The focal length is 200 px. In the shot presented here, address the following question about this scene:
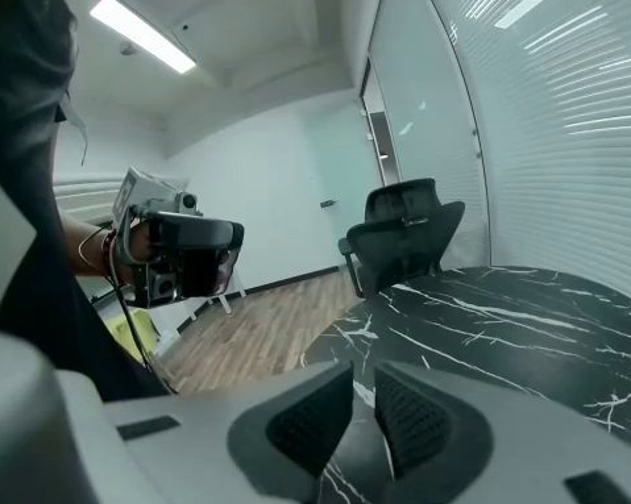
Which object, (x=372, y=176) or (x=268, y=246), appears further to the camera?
(x=268, y=246)

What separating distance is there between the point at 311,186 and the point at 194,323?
98.48 inches

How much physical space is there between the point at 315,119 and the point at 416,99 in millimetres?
1895

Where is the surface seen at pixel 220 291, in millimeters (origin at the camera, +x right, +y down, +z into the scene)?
(-117, 47, 237)

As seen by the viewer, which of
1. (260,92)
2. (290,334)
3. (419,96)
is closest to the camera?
(419,96)

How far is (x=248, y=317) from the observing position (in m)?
2.298

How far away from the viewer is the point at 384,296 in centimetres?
53.4

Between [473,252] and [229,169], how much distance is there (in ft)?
10.052

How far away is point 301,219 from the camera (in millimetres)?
2758

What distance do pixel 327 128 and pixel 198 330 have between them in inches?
122.92

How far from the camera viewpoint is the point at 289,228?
2.801m

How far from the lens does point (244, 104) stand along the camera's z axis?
257.1cm

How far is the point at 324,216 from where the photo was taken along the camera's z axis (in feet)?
8.893

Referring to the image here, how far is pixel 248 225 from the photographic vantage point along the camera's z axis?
9.398ft

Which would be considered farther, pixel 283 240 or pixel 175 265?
pixel 283 240

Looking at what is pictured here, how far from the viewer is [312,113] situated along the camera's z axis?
2480mm

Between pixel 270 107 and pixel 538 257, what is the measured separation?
129.21 inches

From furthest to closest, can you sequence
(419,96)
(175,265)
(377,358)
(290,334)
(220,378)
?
1. (290,334)
2. (220,378)
3. (419,96)
4. (377,358)
5. (175,265)

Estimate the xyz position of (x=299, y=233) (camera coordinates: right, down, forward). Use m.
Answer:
(-0.222, -0.257, 2.797)

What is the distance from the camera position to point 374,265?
0.896 metres

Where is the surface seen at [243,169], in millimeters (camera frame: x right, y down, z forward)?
(-1048, -1166, 2733)

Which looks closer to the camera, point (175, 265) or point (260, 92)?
point (175, 265)

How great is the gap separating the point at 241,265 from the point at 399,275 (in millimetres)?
2553
